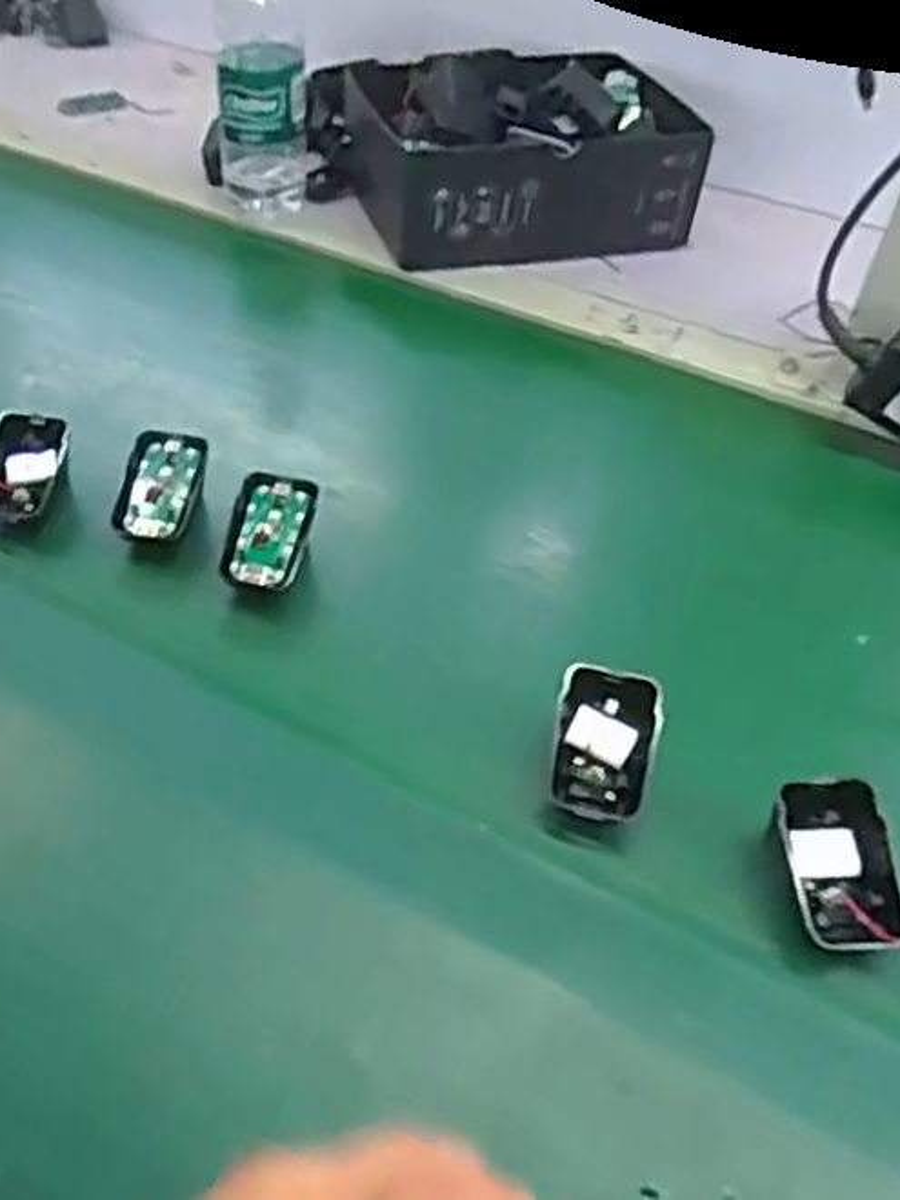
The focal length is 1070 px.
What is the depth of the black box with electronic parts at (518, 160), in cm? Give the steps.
Opposite edges: (348, 172), (713, 145)
Real span: about 29.1 cm
Apparent span = sqrt((713 - 348)^2 + (172 - 145)^2) = 366 px
Depth = focal length * real span / apparent span = 1070 * 29.1 / 366 = 85.1 cm
